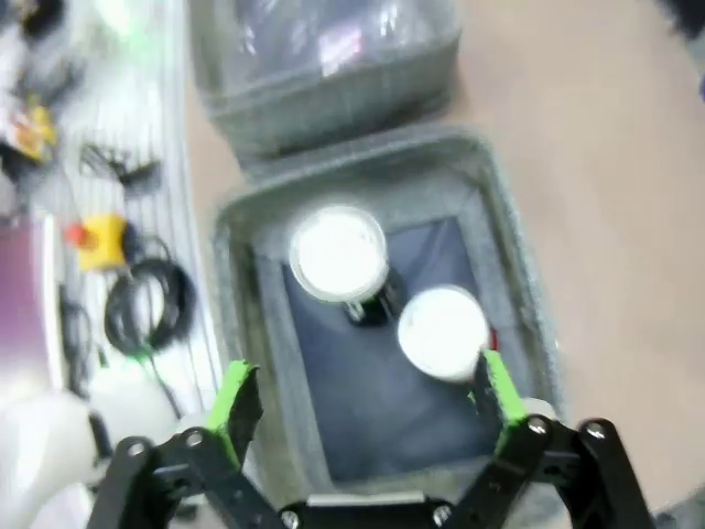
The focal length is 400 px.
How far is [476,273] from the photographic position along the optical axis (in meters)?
0.321

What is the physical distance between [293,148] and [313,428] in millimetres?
239

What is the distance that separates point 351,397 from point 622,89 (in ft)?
1.343

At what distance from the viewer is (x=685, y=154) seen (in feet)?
0.982

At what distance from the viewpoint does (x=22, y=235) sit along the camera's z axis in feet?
1.801

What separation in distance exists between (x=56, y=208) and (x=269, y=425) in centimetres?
65.8

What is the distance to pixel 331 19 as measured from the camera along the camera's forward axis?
1.276 ft

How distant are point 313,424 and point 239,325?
0.110 m

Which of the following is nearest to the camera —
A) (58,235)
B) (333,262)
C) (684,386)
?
(333,262)

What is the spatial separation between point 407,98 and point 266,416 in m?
0.283

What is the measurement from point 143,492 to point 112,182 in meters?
0.672

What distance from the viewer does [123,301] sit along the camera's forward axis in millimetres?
541

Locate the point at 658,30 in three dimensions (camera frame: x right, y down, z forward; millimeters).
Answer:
(371, -295, 320)

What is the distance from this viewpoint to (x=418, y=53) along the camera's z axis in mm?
264

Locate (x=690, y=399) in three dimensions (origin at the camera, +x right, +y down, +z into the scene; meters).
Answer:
(0.311, 0.117, 0.264)

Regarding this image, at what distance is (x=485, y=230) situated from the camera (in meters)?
0.320

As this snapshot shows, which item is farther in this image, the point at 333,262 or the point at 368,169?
the point at 368,169

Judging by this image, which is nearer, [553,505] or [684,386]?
[553,505]

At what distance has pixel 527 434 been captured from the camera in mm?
94

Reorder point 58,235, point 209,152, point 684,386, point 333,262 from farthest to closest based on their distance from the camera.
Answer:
1. point 58,235
2. point 209,152
3. point 684,386
4. point 333,262

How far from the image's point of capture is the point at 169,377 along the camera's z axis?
0.516 m

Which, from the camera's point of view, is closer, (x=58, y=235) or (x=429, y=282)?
(x=429, y=282)

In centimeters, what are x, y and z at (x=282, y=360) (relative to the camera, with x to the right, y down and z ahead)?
(-6.2, 7.7, 34.4)
